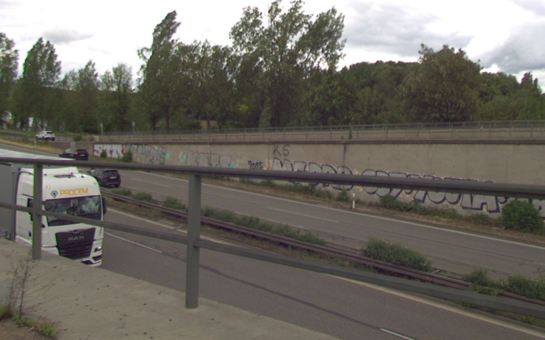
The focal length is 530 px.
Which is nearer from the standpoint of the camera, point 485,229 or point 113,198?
point 485,229

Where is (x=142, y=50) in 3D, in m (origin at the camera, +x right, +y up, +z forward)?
(-18.01, 16.08, 72.96)

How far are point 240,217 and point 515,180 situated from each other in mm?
17082

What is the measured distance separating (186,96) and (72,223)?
43.9m

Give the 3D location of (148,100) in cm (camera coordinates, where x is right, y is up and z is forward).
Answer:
(-1612, 886, 6911)

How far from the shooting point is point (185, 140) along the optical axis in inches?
2580

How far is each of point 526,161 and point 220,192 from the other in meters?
23.7

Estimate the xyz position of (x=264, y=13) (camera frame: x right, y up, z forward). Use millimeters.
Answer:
(-1052, 19261, 66314)

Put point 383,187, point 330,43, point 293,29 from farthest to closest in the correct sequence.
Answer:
point 330,43
point 293,29
point 383,187

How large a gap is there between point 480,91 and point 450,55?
156 inches

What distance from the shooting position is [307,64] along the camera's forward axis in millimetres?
62538

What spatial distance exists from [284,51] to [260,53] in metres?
3.50

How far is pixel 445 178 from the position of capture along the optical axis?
116 ft

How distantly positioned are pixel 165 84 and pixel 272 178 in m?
27.2

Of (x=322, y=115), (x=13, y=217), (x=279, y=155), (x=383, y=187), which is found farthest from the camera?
(x=322, y=115)

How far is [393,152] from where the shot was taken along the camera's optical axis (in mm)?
38018

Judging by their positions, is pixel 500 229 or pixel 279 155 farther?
pixel 279 155

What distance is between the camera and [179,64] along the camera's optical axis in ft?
212

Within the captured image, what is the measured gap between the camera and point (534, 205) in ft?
104

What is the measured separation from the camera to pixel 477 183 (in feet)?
112

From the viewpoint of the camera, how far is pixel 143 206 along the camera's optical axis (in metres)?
34.0

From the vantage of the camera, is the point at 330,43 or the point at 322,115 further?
the point at 330,43

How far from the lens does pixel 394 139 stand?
148ft
